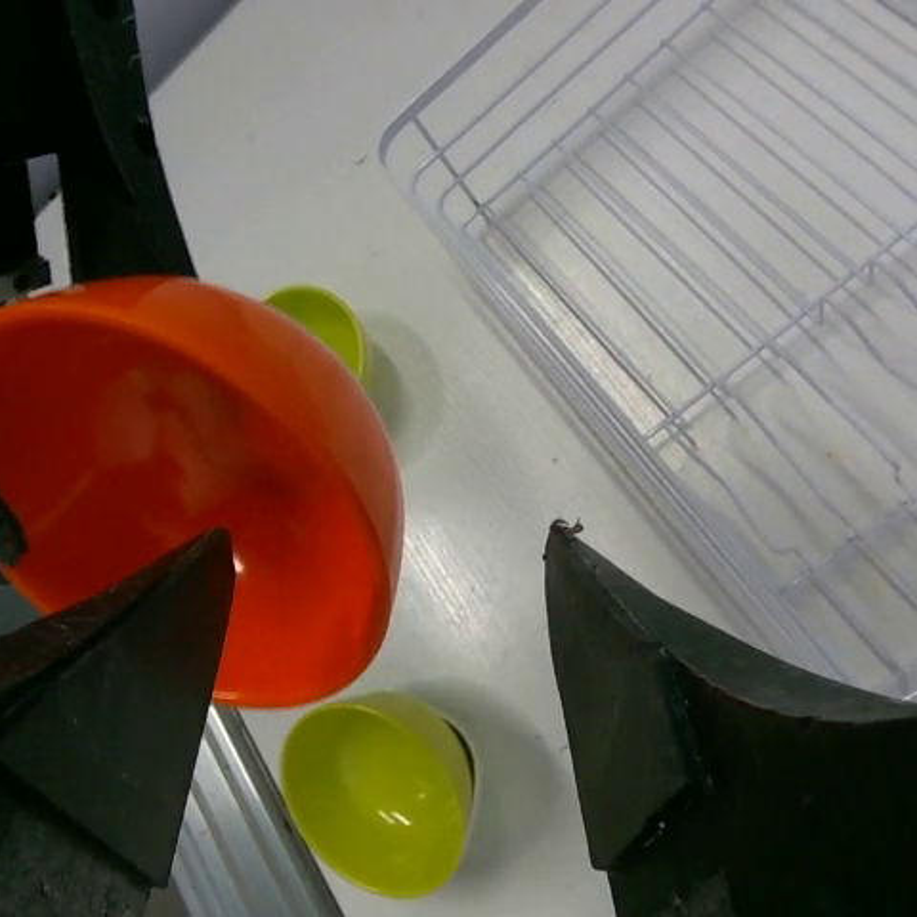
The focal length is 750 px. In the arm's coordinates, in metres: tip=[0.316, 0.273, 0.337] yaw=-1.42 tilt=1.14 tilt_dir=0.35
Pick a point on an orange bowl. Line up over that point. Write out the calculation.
Orange bowl: pixel (140, 411)
Where the gripper would land: (385, 547)
Gap right in the picture ≈ -0.065 m
Gap up in the picture ≈ 0.035 m
Picture right, in the arm's axes = (cos(yaw), sin(yaw)) = (cos(-1.42), sin(-1.42)) = (0.150, -0.989)
Picture up, in the arm's axes = (-sin(yaw), cos(yaw)) = (0.989, 0.150)
Move = gap right · picture right + gap up · picture up = -0.065 · (0.150, -0.989) + 0.035 · (0.989, 0.150) = (0.025, 0.070) m
Target = tip + move = (0.316, 0.273) + (0.025, 0.070) = (0.341, 0.343) m
Length of the move = √(0.025² + 0.070²) = 0.074 m
Lined up to begin with (within 0.02 m)? 0.074 ≥ 0.02, so no
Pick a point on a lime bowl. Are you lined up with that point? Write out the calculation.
Lime bowl: pixel (379, 774)
Where the gripper would land: (385, 547)
Gap right in the picture ≈ -0.145 m
Gap up in the picture ≈ -0.103 m
Picture right, in the arm's axes = (cos(yaw), sin(yaw)) = (cos(-1.42), sin(-1.42)) = (0.150, -0.989)
Picture up, in the arm's axes = (-sin(yaw), cos(yaw)) = (0.989, 0.150)
Move = gap right · picture right + gap up · picture up = -0.145 · (0.150, -0.989) + (-0.103) · (0.989, 0.150) = (-0.124, 0.128) m
Target = tip + move = (0.316, 0.273) + (-0.124, 0.128) = (0.192, 0.401) m
Length of the move = √((-0.124)² + 0.128²) = 0.178 m
Lined up (within 0.02 m)? 0.178 ≥ 0.02, so no
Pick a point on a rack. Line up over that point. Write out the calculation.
Rack: pixel (726, 214)
Where the gripper would land: (385, 547)
Gap right in the picture ≈ 0.075 m
Gap up in the picture ≈ 0.228 m
Picture right, in the arm's axes = (cos(yaw), sin(yaw)) = (cos(-1.42), sin(-1.42)) = (0.150, -0.989)
Picture up, in the arm's axes = (-sin(yaw), cos(yaw)) = (0.989, 0.150)
Move = gap right · picture right + gap up · picture up = 0.075 · (0.150, -0.989) + 0.228 · (0.989, 0.150) = (0.237, -0.040) m
Target = tip + move = (0.316, 0.273) + (0.237, -0.040) = (0.553, 0.233) m
Length of the move = √(0.237² + (-0.040)²) = 0.240 m
Lined up to begin with (within 0.02 m)? 0.240 ≥ 0.02, so no
